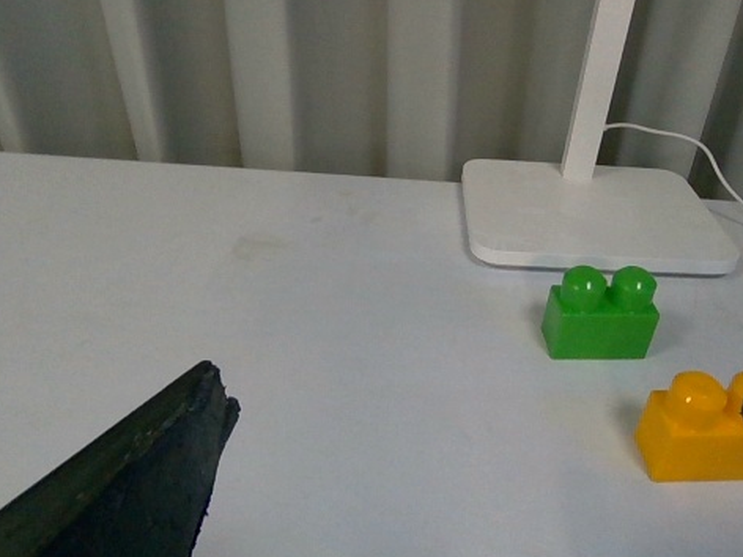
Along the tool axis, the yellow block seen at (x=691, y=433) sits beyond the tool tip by 148 mm.
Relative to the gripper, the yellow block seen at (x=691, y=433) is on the right.
